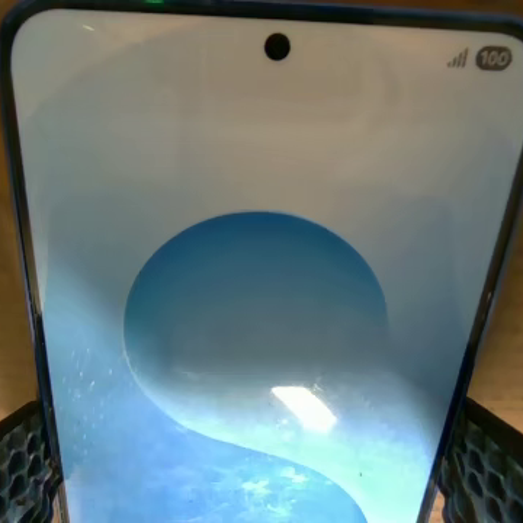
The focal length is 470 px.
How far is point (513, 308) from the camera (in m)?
0.085
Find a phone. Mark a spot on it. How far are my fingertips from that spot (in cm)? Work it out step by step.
Where the fingertips would meet: pixel (232, 429), depth ~ 9.5 cm
Phone: pixel (270, 151), depth ~ 6.5 cm
Forward = object depth - fingertip depth = 6.5 - 9.5 = -3.0 cm
Right of the fingertips ~ 0.6 cm
Down from the fingertips ~ -4.9 cm
Total distance = sqrt(forward**2 + right**2 + down**2) = sqrt((-3.0)**2 + 0.6**2 + (-4.9)**2) = 5.8 cm
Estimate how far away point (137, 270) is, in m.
0.072
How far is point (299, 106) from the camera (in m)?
0.063
